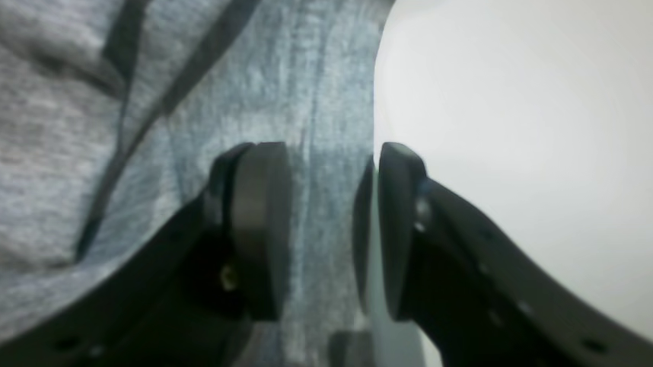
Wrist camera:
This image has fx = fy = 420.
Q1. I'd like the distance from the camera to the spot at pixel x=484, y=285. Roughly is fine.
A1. 6 cm

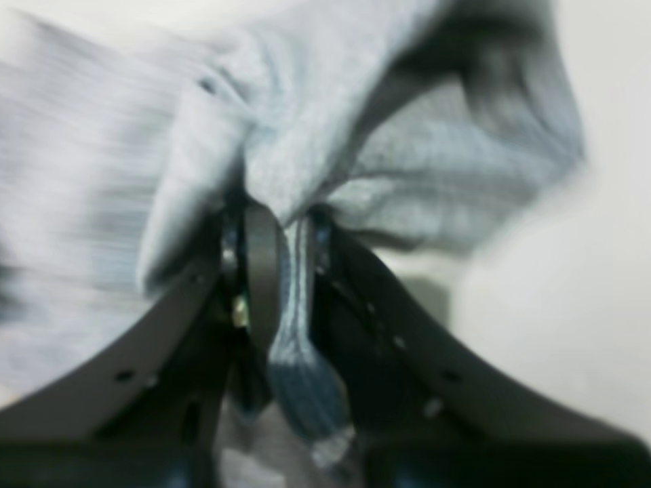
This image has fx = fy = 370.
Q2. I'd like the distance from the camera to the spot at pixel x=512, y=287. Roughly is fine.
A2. 15 cm

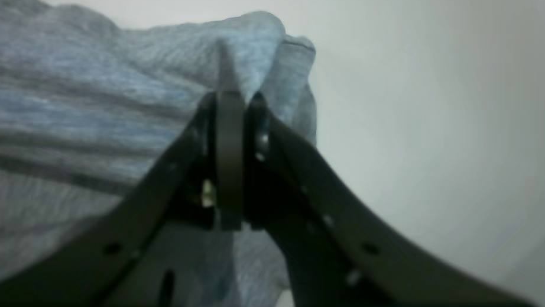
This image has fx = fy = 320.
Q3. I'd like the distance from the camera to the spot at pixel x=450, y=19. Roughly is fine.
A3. 25 cm

